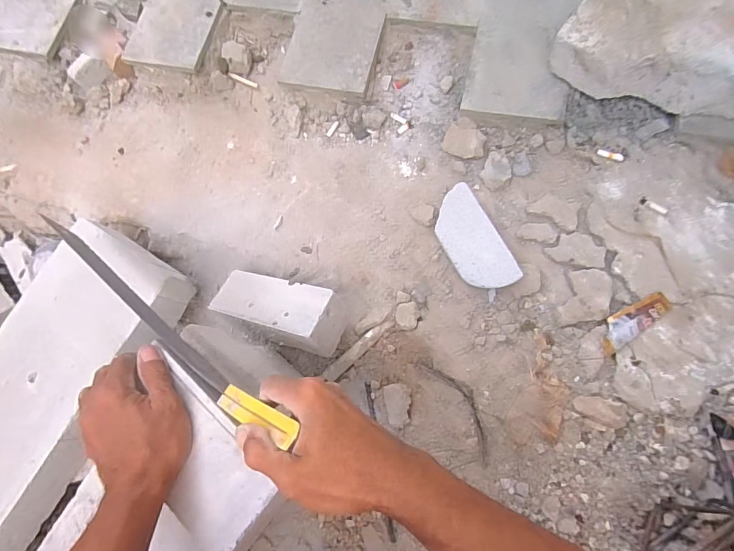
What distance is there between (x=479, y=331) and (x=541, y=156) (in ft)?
0.904

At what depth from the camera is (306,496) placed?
29.4cm

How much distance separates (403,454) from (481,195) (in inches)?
16.73

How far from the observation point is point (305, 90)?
0.694 meters

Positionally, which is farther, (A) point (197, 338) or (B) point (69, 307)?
(B) point (69, 307)

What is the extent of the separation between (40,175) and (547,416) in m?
0.918

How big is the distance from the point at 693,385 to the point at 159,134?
2.908 ft

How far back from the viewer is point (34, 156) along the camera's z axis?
0.791 metres

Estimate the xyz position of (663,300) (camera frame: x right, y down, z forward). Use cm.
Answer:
(37.9, 3.3, 53.0)

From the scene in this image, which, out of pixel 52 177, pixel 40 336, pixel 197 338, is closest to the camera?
pixel 197 338

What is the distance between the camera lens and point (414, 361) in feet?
1.955

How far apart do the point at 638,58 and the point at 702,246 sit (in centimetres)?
25.3

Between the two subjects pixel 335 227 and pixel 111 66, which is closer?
pixel 335 227

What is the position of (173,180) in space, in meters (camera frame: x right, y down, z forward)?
(-0.326, -0.160, 0.730)

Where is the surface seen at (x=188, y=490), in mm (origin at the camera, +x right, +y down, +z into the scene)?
(-164, 199, 399)

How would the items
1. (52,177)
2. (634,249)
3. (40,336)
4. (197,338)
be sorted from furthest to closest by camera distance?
(52,177)
(40,336)
(634,249)
(197,338)

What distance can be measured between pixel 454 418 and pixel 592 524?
192 millimetres

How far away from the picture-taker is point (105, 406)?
1.268ft

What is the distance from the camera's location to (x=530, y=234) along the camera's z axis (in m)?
0.594

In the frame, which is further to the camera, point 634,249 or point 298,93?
point 298,93

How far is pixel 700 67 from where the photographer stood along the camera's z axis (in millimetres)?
505

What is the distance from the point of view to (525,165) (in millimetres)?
615

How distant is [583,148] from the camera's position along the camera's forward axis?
0.604m
